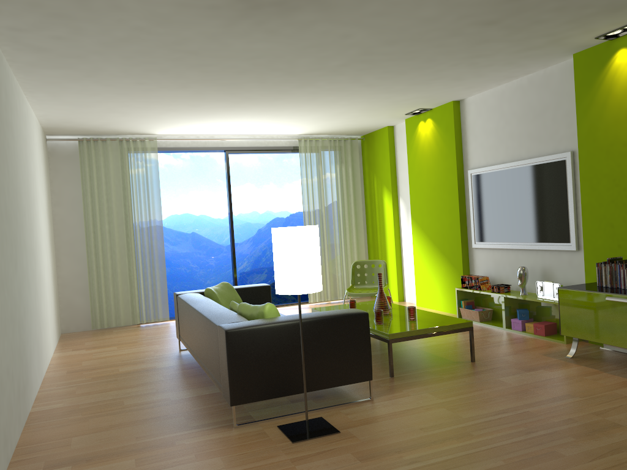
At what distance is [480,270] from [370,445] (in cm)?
391

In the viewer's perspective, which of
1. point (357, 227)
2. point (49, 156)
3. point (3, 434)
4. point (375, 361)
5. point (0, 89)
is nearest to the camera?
point (3, 434)

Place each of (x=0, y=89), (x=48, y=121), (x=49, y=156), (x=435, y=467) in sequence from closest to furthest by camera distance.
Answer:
(x=435, y=467) < (x=0, y=89) < (x=48, y=121) < (x=49, y=156)

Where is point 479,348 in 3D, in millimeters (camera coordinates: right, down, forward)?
(1535, 1053, 5034)

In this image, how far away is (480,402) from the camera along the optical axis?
3.59 metres

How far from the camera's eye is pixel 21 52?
3965mm

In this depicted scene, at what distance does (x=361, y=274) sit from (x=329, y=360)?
3.23 metres

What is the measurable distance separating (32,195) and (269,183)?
9.52 m

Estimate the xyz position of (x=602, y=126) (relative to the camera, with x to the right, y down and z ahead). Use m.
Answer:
(2.49, -0.94, 4.69)

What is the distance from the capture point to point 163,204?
541 inches

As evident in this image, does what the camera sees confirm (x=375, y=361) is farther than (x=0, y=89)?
Yes

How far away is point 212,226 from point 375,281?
8260 millimetres

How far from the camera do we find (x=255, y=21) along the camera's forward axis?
3653 mm

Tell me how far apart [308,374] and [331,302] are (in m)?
4.97

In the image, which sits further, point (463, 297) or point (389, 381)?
point (463, 297)

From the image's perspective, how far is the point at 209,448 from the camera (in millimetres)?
3127

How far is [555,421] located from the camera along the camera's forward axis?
10.5ft

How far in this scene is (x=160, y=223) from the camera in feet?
24.9

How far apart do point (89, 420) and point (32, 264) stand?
67.3 inches

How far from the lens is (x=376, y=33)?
405cm

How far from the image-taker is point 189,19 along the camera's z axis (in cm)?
355

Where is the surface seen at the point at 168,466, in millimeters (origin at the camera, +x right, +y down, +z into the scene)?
(-780, 1244, 2923)

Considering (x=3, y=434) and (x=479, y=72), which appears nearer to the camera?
(x=3, y=434)
